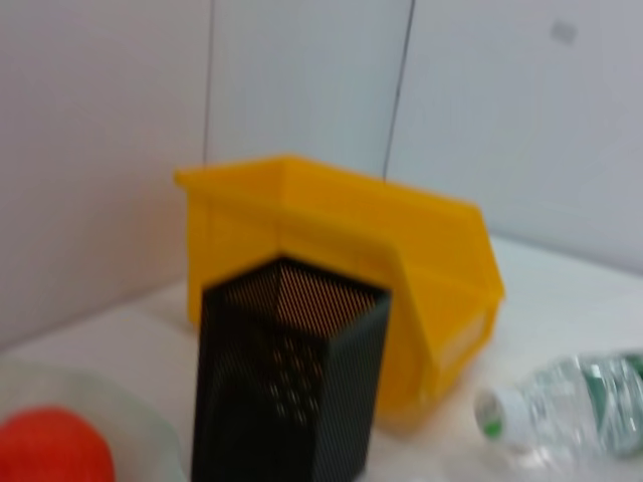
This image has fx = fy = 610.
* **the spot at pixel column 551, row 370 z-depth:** 386 mm.
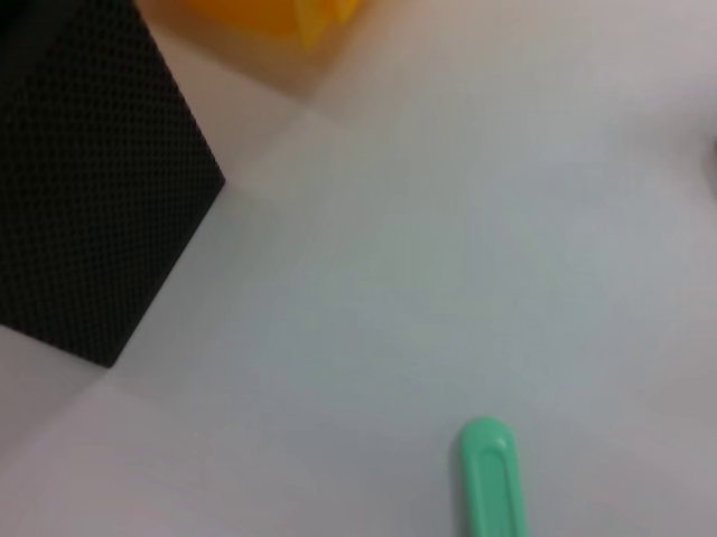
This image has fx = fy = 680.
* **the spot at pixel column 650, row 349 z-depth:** 207 mm.
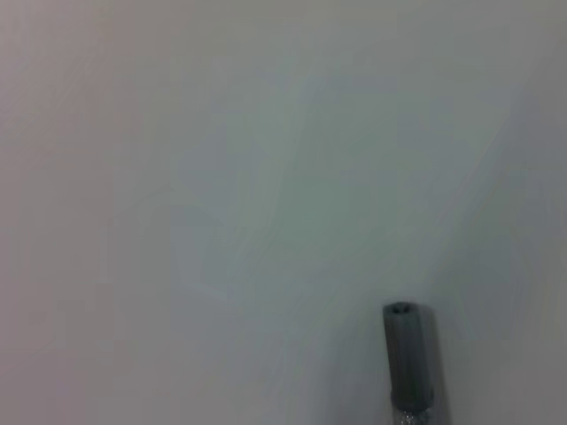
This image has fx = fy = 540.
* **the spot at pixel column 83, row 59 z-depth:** 182 mm.
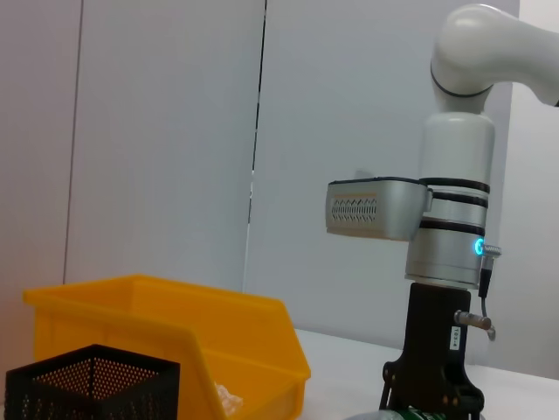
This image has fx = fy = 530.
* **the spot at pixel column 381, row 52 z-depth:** 846 mm.
